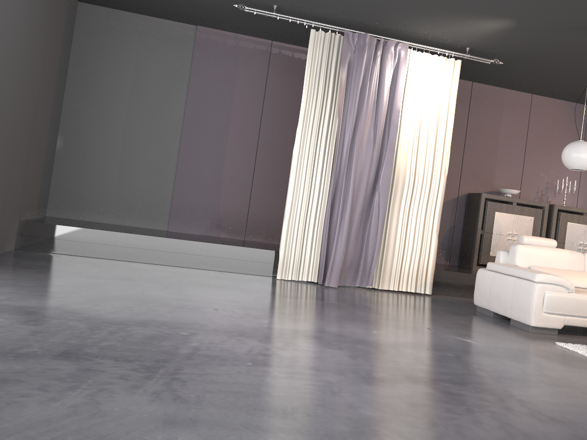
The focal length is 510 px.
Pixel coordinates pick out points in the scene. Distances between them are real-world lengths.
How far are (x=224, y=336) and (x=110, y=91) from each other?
14.7 feet

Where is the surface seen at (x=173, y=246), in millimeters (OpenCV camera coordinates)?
(-1317, 567, 5568)

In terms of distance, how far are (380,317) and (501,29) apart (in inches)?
133

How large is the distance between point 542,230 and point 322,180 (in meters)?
3.59

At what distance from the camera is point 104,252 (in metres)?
5.42

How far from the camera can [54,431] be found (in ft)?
5.22

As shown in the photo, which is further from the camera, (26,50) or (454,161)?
(454,161)

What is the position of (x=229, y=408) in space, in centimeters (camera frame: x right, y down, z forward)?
(-25, 82, 196)

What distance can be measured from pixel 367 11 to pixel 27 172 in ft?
13.0

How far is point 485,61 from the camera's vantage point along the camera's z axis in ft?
20.2

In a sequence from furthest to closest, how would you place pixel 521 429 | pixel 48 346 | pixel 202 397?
pixel 48 346
pixel 521 429
pixel 202 397

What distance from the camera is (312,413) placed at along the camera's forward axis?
79.2 inches

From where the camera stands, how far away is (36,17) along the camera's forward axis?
4.92 meters

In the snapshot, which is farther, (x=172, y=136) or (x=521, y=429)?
(x=172, y=136)

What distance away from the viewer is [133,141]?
6.47 metres

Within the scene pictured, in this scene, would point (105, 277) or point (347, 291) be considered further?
point (347, 291)

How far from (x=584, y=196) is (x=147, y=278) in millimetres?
6686

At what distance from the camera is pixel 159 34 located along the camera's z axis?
21.4 ft

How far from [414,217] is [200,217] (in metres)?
2.72

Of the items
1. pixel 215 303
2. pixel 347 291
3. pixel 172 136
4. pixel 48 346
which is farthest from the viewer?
pixel 172 136

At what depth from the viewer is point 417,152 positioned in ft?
19.7

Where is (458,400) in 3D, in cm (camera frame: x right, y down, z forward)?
(78, 98, 241)

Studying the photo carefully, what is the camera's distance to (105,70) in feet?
21.0
